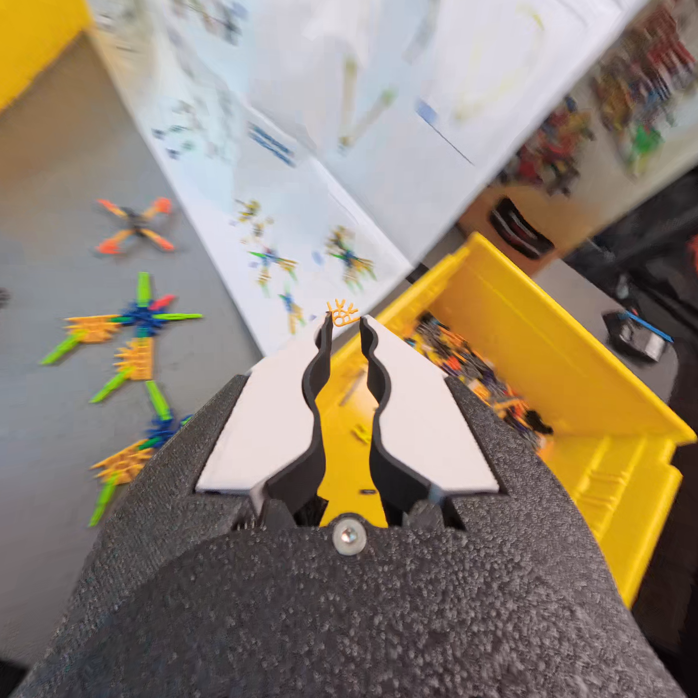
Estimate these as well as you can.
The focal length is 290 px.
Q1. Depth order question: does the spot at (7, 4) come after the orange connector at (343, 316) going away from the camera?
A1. Yes.

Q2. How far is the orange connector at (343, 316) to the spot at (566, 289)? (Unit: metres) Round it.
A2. 0.36

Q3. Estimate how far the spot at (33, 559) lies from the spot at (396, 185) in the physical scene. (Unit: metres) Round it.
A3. 0.36

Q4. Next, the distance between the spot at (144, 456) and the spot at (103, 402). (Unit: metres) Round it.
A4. 0.06

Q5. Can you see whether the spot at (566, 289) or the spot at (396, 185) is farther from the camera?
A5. spot at (566, 289)

